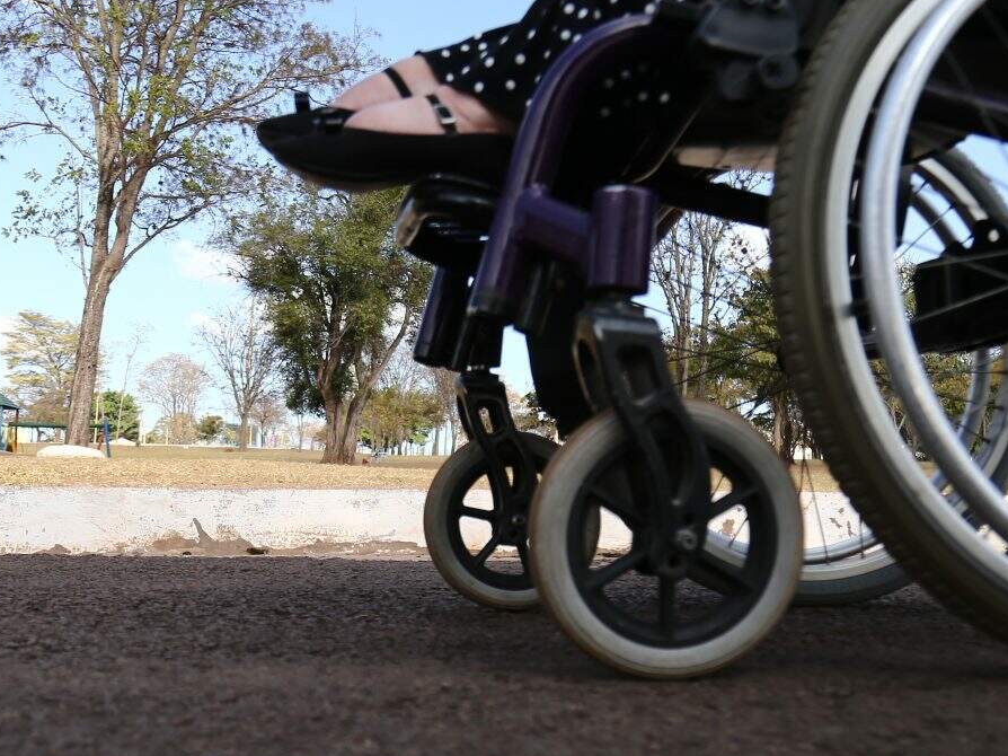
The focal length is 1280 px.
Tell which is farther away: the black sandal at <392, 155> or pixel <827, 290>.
The black sandal at <392, 155>
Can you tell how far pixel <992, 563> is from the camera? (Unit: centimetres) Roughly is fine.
84 centimetres
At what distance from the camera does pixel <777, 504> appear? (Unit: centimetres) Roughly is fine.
92 centimetres
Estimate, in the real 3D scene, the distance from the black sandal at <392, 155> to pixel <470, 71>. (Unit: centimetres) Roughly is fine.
11 centimetres
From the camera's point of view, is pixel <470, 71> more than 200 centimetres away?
No
